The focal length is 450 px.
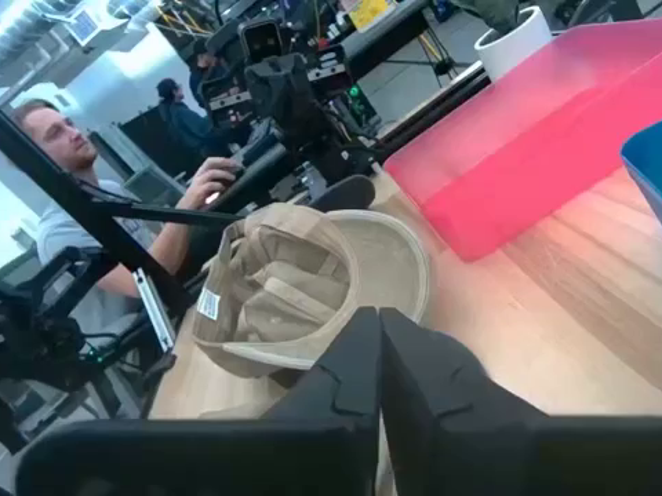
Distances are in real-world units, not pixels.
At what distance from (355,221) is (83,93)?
521.1 centimetres

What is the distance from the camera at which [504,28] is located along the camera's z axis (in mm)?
609

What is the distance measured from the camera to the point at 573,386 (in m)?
0.245

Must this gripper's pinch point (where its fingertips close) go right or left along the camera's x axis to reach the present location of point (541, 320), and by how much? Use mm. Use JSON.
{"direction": "right", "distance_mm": 128}

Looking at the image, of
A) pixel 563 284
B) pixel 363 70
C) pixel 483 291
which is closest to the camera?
pixel 563 284

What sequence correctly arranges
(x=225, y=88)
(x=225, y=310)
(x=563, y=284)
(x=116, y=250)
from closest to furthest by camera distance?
(x=563, y=284) < (x=225, y=310) < (x=225, y=88) < (x=116, y=250)

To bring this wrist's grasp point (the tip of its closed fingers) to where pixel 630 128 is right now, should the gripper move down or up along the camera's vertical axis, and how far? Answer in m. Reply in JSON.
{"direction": "up", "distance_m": 0.112}

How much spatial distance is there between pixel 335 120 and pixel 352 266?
39.4 cm

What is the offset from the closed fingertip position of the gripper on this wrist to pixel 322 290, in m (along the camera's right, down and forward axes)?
(-0.020, 0.019, 0.301)

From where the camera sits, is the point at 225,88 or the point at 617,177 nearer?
the point at 617,177

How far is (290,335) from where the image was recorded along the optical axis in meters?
0.394

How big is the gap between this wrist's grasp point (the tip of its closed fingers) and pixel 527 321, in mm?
228

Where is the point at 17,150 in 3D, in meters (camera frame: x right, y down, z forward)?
(-0.466, -0.145, 0.664)

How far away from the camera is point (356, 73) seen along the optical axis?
39.85 inches

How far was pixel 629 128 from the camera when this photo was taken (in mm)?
340

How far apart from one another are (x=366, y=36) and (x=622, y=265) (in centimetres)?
90.3

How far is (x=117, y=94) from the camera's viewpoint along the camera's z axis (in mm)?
4662

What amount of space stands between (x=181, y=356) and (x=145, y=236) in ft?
0.897

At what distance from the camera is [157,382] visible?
628 millimetres

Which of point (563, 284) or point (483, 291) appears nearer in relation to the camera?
point (563, 284)

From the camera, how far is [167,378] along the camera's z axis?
2.013ft

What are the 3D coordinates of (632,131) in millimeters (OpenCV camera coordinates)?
(235, -91, 342)

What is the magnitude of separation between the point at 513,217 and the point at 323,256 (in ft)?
0.584

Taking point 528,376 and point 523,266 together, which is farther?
point 523,266

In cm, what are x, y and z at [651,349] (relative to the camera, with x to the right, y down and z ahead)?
(17.1, 5.4, 23.3)

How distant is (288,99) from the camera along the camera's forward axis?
53.0 centimetres

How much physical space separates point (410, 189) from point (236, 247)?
214 mm
